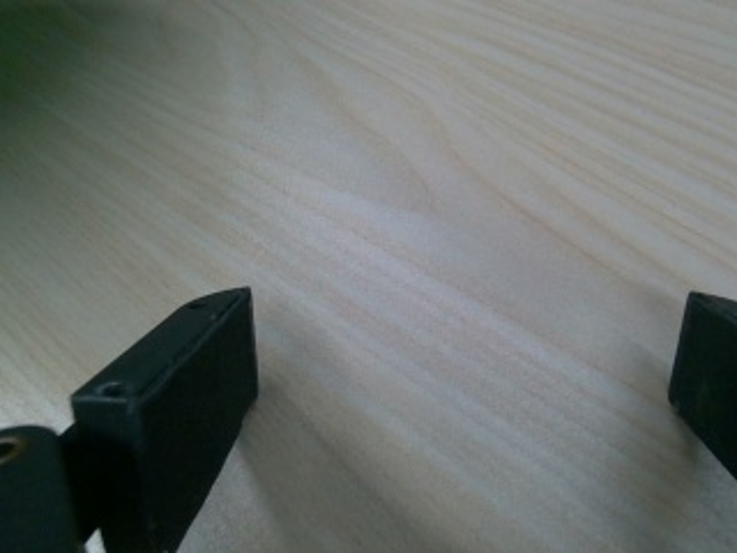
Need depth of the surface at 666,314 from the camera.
roughly 10.4 cm
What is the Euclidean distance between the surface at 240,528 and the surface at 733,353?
roughly 8.7 cm
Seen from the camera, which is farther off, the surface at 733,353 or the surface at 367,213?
the surface at 367,213
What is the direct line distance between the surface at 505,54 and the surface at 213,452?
roughly 13.4 cm
